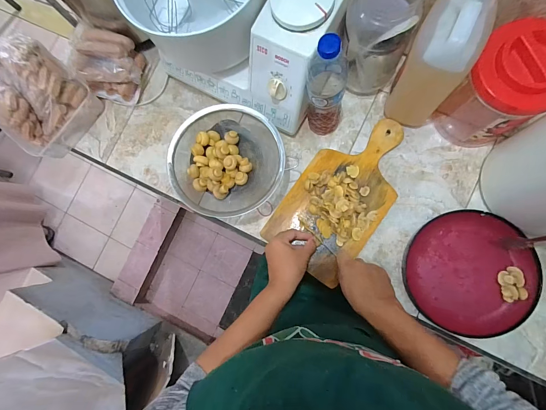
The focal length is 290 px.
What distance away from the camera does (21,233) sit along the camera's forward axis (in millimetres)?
1400

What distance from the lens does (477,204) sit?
1.850 ft

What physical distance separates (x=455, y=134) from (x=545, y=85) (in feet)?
0.571

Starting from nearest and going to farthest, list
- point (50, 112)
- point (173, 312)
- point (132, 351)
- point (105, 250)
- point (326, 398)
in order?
point (326, 398)
point (50, 112)
point (132, 351)
point (173, 312)
point (105, 250)

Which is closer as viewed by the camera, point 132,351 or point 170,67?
point 170,67

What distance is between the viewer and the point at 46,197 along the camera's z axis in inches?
60.99

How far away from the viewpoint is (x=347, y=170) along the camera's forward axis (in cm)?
58.8

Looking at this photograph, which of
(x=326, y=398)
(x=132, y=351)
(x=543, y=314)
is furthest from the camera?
(x=132, y=351)

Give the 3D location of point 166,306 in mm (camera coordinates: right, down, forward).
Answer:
(-528, 507, 1399)

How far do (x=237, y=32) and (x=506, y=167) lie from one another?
58.2cm

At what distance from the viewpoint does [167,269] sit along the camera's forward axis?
1.418 meters

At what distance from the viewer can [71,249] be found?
1.528m

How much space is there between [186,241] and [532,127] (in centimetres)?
131.0

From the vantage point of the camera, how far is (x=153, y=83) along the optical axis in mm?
695

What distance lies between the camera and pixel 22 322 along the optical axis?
3.523 feet

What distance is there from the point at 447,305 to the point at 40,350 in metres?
1.089

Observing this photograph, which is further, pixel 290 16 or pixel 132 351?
pixel 132 351

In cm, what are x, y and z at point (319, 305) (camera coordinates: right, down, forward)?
(9.6, 20.8, 58.1)

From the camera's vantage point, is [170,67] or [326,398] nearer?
[326,398]

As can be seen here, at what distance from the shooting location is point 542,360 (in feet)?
1.684

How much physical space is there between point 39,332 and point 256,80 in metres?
1.314

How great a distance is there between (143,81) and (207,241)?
0.863 meters

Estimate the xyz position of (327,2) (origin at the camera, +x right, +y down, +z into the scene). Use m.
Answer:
(0.083, -0.309, 0.447)
